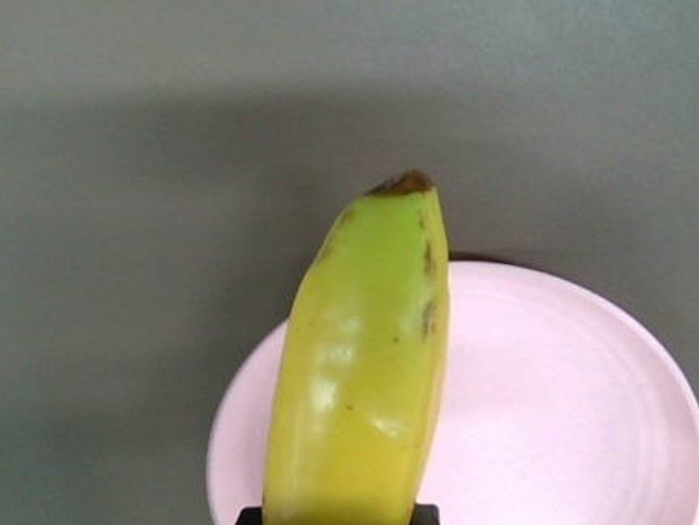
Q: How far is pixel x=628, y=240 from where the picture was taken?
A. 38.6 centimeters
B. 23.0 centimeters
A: B
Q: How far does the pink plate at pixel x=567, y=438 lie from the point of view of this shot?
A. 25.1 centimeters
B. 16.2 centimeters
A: A
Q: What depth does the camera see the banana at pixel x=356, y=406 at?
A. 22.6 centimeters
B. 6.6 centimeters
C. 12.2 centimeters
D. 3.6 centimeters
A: C
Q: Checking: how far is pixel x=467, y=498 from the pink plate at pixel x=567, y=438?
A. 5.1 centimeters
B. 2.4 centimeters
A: A
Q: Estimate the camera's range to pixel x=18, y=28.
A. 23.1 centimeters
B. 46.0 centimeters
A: A
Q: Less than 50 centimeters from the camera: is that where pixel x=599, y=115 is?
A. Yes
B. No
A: A
